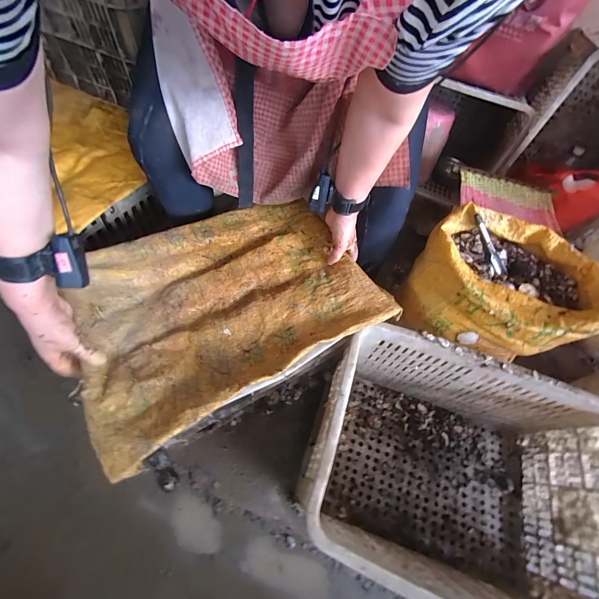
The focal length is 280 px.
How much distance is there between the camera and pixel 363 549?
1.509ft

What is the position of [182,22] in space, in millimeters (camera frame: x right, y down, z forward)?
(-162, -384, 394)

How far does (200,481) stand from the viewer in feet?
2.135

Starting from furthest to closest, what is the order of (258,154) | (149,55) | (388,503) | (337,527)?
(388,503), (258,154), (337,527), (149,55)

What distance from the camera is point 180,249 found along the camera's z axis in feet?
1.925

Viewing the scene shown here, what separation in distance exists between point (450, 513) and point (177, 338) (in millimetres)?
716

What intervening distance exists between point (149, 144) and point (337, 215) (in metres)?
0.343

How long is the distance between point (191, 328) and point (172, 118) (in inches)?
13.99

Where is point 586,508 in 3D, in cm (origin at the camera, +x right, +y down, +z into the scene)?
(53.2, 38.8, 52.6)

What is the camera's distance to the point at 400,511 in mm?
648

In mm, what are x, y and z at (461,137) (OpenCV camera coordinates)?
(626, -628, 1098)

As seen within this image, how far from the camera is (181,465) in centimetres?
65.9

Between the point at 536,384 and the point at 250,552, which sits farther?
the point at 250,552

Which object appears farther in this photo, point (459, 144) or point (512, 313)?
point (459, 144)

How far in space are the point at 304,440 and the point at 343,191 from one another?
578 millimetres

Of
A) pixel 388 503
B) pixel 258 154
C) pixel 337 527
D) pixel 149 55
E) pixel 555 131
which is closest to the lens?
pixel 149 55

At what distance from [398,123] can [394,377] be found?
53.8 cm

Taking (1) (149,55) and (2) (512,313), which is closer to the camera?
(1) (149,55)

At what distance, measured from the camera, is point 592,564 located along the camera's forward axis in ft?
1.603

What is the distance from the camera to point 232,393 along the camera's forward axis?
43.8cm

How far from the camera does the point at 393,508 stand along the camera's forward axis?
650 millimetres

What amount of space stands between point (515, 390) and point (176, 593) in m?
0.788

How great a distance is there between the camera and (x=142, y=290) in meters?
0.561
